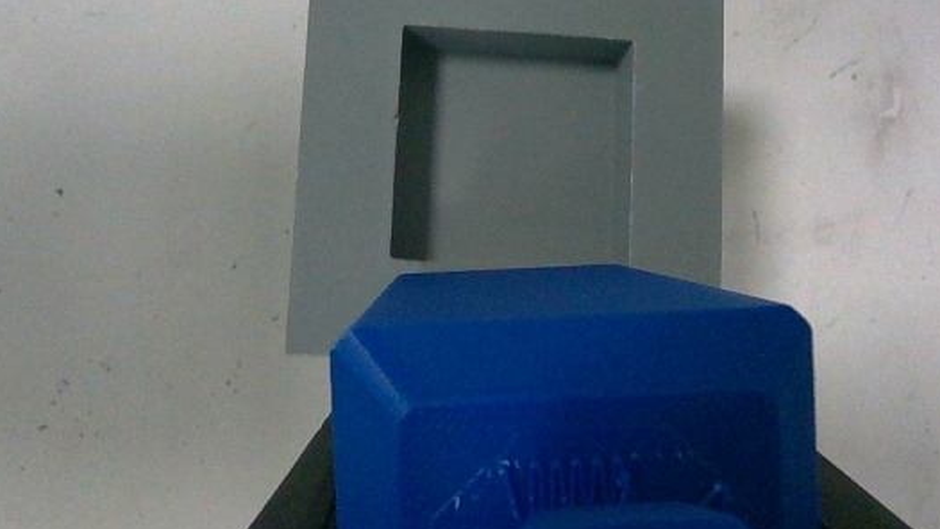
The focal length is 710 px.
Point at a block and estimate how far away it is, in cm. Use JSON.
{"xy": [576, 447], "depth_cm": 6.0}
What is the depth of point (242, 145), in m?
0.227
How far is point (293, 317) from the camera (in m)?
0.145
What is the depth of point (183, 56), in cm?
22.9
